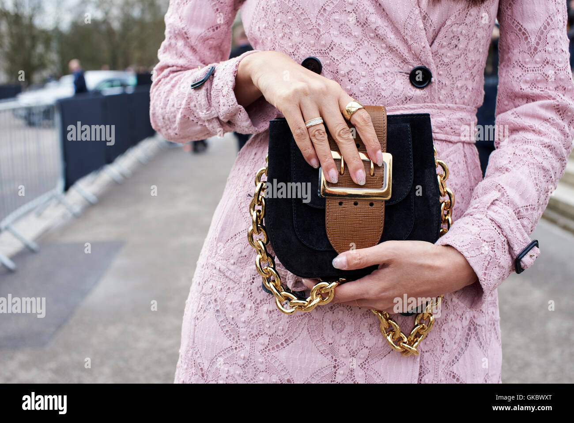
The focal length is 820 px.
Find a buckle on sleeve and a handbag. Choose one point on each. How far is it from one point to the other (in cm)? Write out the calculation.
Buckle on sleeve: pixel (522, 256), depth ≈ 97.2 cm
Handbag: pixel (349, 212), depth ≈ 95.8 cm
Offset across the image ≈ 21.3 cm
Depth offset = 97.2 - 95.8 = 1.4 cm
Straight-line distance = sqrt(offset across the image^2 + depth offset^2) = sqrt(21.3^2 + 1.4^2) = 21.3 cm
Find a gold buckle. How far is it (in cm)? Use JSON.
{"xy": [360, 191], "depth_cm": 94.9}
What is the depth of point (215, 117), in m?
1.049
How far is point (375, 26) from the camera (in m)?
1.001
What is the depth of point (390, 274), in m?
0.933
